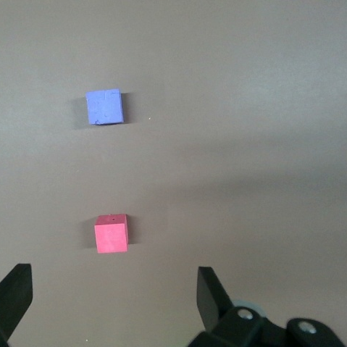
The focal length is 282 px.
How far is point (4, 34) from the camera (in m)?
0.545
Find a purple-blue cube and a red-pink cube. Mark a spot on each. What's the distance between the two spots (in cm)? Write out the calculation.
Purple-blue cube: pixel (105, 107), depth ≈ 51.0 cm
Red-pink cube: pixel (112, 234), depth ≈ 55.2 cm
Offset in the image plane ≈ 23.9 cm
Depth offset = 55.2 − 51.0 = 4.2 cm
Total distance = √(offset in the image plane² + depth offset²) = √(23.9² + 4.2²) = 24.3 cm
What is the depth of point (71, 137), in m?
0.578
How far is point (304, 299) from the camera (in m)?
0.631
